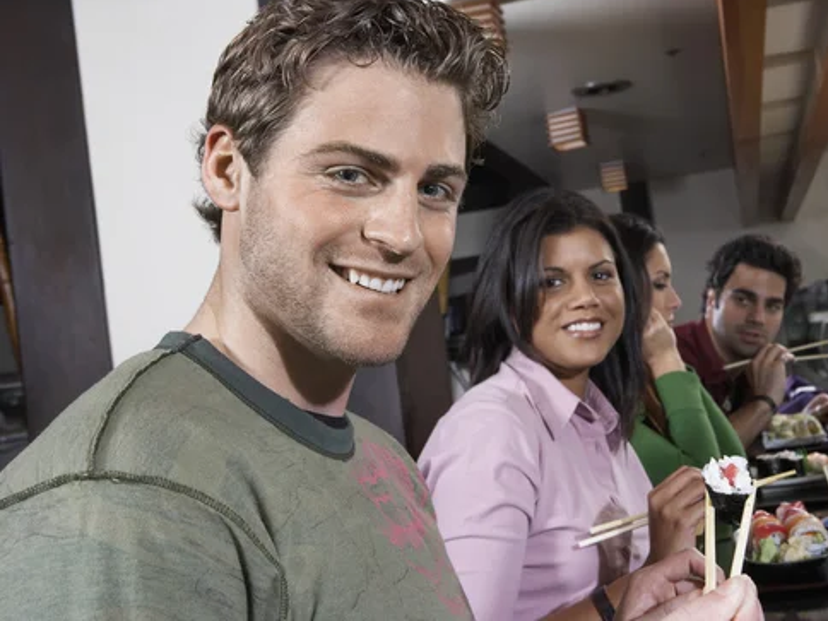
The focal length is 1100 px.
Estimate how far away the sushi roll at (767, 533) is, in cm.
216.0
